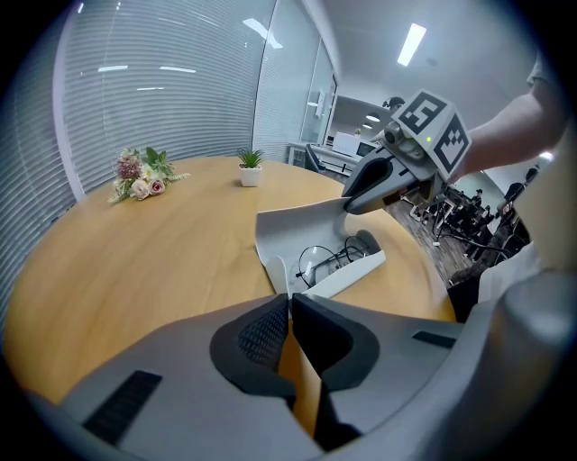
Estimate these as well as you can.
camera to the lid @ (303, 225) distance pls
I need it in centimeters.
17.6 centimeters.
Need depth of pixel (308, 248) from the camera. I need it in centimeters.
17.5 centimeters.
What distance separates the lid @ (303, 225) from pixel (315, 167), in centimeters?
83.9 centimeters.
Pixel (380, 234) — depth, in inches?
9.9 inches.
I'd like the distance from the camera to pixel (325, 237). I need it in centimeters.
19.1 centimeters.
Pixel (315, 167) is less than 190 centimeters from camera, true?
Yes.
